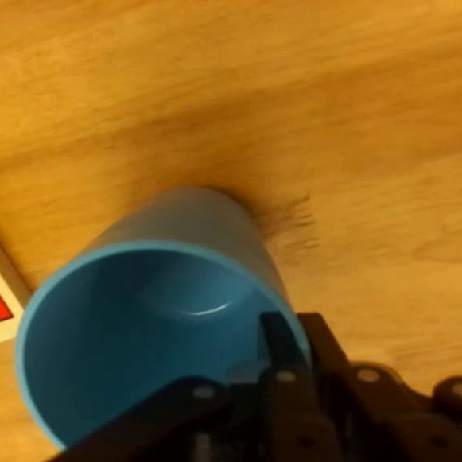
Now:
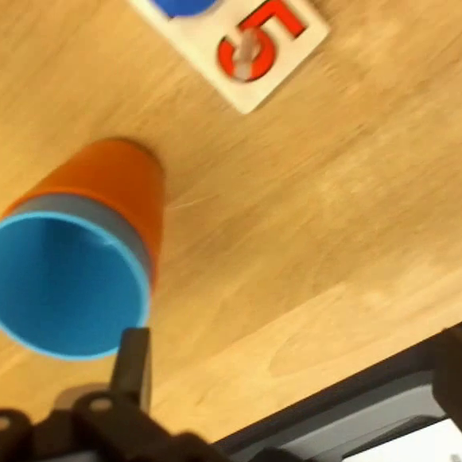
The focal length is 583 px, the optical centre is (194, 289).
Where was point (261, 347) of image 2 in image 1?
out of view
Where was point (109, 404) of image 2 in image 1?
on the gripper
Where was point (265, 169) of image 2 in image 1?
out of view
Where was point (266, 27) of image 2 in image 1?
out of view
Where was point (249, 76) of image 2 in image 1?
out of view
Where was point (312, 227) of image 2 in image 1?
out of view
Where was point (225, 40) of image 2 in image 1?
out of view
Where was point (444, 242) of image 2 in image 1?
out of view
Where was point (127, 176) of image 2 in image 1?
out of view
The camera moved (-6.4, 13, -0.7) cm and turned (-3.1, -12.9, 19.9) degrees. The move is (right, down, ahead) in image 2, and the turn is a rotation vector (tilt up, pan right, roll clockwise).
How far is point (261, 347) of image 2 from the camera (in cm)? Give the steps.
In image 1: out of view, so can't triangulate
Depth ≈ 38.9 cm
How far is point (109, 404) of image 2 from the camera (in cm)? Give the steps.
In image 1: it moves with the camera, so can't triangulate
Depth ≈ 11.7 cm
